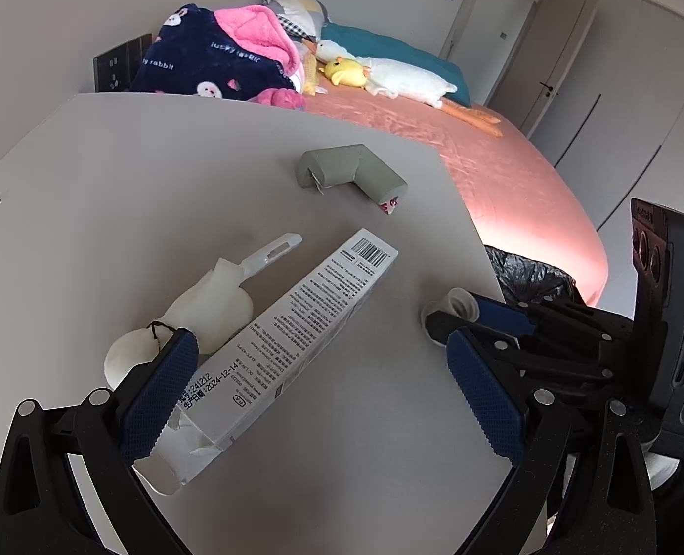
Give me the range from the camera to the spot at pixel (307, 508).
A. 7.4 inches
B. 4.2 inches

B. 4.2 inches

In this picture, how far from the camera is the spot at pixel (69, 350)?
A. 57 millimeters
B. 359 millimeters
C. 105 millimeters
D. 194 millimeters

C. 105 millimeters

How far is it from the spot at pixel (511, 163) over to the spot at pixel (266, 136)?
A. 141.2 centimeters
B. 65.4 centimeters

A. 141.2 centimeters

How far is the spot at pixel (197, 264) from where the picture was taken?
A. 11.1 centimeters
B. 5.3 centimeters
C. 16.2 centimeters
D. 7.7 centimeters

C. 16.2 centimeters

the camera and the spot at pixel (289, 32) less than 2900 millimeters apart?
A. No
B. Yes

B. Yes

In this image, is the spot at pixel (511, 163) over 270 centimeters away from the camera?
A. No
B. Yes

A. No

